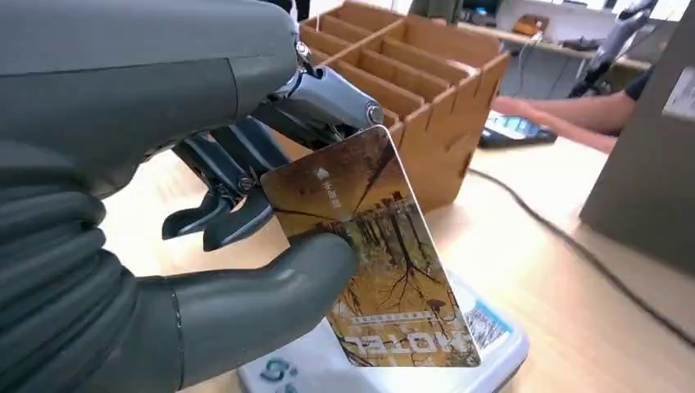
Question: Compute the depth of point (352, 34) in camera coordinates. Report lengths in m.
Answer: About 0.325 meters

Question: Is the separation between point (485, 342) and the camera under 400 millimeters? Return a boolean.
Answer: True

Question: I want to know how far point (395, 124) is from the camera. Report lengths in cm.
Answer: About 21.6 centimeters

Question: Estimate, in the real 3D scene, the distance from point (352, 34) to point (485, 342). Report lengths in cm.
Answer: About 27.9 centimeters

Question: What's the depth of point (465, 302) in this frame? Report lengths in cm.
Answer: About 18.7 centimeters

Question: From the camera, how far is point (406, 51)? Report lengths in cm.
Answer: About 28.2 centimeters

